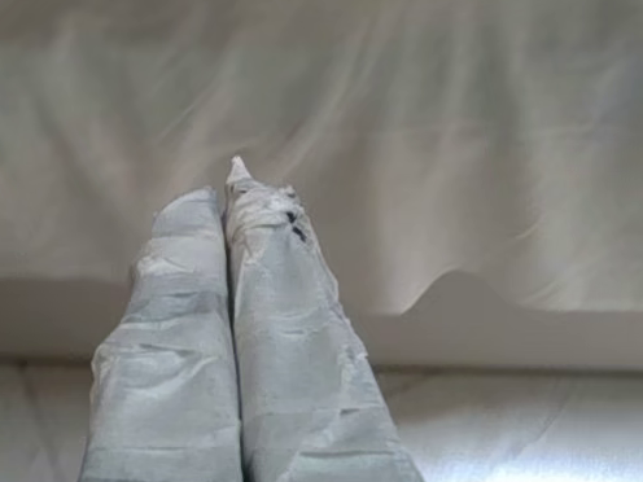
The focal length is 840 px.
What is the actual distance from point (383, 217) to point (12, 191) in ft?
0.60

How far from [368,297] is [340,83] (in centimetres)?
14.1

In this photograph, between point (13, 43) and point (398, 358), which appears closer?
point (13, 43)

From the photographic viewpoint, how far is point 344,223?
1.382 ft

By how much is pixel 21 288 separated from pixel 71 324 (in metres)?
0.09

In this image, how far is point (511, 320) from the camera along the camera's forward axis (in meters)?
0.67

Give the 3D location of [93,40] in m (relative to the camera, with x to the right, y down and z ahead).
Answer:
(-0.097, -0.085, 0.347)

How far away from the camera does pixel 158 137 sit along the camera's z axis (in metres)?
0.37

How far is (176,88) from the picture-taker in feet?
1.17

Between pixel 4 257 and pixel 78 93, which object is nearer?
pixel 78 93

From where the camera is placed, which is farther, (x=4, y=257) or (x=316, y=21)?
(x=4, y=257)

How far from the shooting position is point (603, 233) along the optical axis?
450mm

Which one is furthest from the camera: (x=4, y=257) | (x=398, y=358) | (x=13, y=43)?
(x=398, y=358)

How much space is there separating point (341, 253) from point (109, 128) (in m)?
0.14

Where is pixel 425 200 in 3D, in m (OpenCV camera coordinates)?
(0.047, -0.019, 0.414)

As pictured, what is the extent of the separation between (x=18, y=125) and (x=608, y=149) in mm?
266

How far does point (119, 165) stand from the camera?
0.39m

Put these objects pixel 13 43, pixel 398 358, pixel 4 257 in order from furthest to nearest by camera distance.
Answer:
1. pixel 398 358
2. pixel 4 257
3. pixel 13 43

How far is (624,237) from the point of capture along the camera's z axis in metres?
0.45

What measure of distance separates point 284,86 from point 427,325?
360 millimetres

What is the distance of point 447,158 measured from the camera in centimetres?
39.7

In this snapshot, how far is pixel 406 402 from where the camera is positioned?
779 millimetres

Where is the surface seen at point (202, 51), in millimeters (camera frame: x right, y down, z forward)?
(-50, -79, 349)
